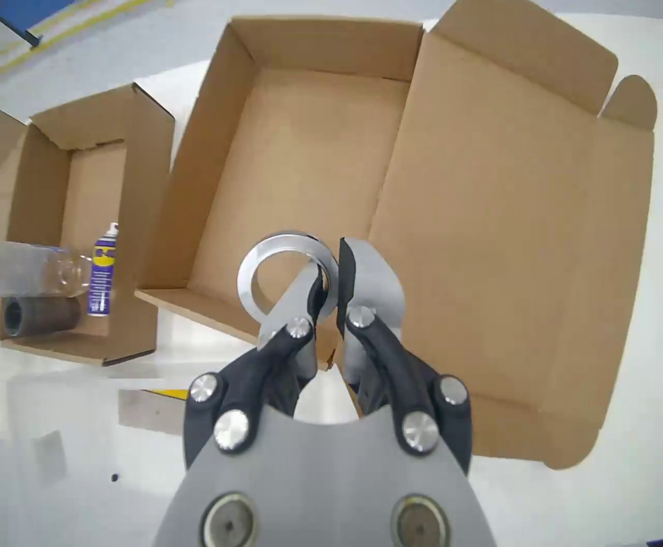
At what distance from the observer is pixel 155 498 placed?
0.944 ft

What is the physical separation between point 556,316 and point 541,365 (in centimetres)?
4.9

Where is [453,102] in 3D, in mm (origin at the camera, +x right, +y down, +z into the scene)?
(109, -142, 212)

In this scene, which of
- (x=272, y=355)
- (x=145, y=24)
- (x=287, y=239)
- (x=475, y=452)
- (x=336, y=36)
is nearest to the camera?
(x=272, y=355)

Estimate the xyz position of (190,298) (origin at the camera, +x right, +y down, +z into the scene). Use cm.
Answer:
(-15.2, 3.8, 26.7)

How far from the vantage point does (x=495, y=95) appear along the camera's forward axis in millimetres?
218

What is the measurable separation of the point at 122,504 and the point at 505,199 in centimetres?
58.8

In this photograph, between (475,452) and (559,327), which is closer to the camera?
(475,452)

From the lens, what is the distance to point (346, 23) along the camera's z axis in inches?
9.23

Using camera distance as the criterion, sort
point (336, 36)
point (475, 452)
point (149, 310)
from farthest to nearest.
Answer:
point (149, 310)
point (336, 36)
point (475, 452)

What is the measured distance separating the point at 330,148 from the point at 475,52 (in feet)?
0.537

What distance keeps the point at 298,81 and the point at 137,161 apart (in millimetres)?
216

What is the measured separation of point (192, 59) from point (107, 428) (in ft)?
5.950

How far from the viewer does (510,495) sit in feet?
0.726

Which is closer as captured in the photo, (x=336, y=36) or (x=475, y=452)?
(x=475, y=452)

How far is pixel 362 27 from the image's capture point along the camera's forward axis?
0.767 feet

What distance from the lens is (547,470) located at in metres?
0.218

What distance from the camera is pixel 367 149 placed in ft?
0.914

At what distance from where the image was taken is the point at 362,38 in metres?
0.245

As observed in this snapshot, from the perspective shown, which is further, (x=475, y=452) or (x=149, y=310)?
(x=149, y=310)

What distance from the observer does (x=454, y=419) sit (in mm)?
63

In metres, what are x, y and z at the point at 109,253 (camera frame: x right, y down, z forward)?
(-0.262, -0.012, 0.282)

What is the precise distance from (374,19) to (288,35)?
0.099 metres
